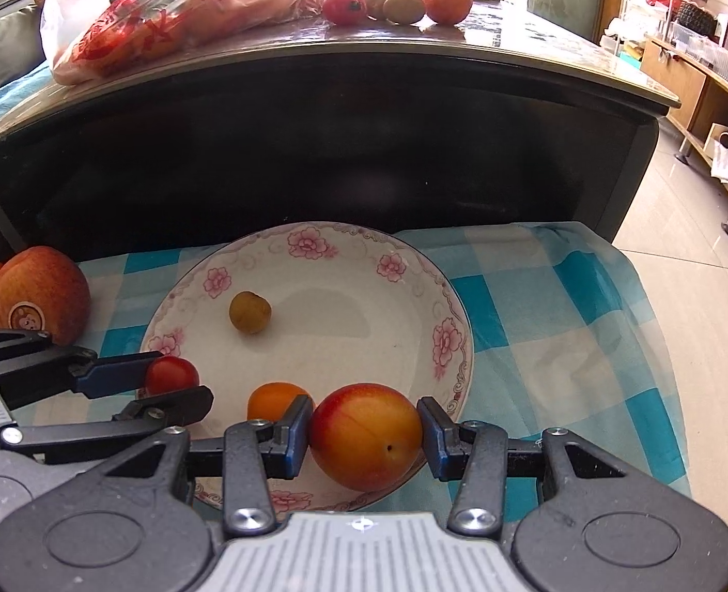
The nectarine near <365, 434> is it farther from camera than pixel <113, 153>? Don't guess: give "None" if it isn't shown.
=> no
